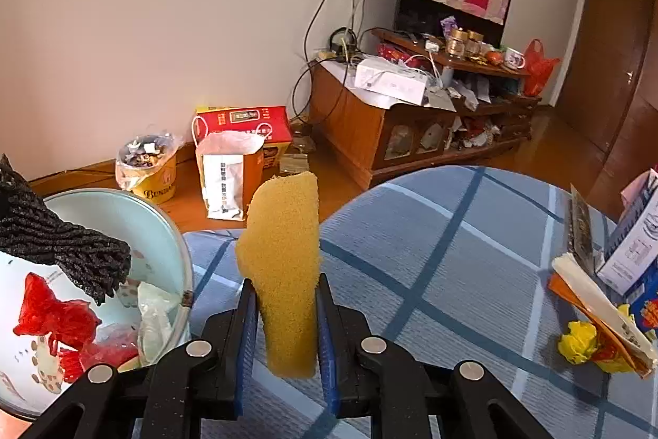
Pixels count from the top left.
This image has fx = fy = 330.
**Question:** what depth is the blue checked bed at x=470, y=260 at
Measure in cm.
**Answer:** 23.5 centimetres

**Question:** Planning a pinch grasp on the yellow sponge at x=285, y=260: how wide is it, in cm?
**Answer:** 2.7 centimetres

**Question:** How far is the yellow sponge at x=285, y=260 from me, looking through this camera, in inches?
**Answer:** 4.5 inches

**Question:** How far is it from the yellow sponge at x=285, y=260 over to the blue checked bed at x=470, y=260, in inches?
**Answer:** 7.8 inches

